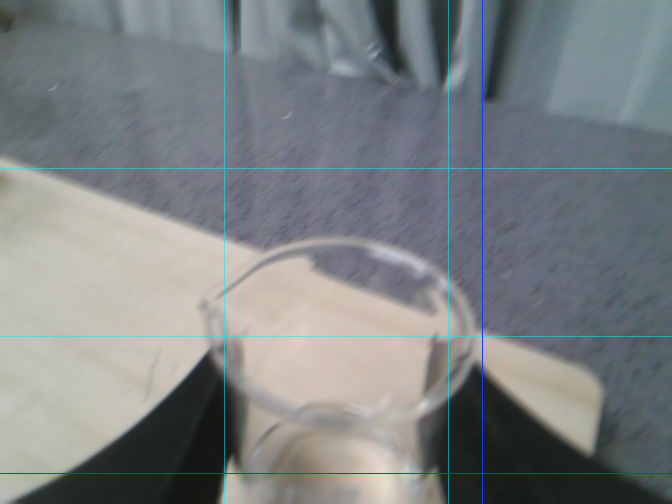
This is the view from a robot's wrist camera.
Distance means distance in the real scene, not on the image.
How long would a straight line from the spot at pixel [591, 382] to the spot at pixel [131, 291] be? 16.3 cm
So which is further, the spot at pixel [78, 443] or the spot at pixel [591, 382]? The spot at pixel [591, 382]
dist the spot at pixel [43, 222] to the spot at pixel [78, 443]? 13.2 cm
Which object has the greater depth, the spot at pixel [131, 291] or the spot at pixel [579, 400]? The spot at pixel [131, 291]
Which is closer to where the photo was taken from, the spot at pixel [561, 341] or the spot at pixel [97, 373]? The spot at pixel [97, 373]
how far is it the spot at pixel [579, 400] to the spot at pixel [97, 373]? 14.8 cm
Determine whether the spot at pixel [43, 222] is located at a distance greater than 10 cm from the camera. Yes
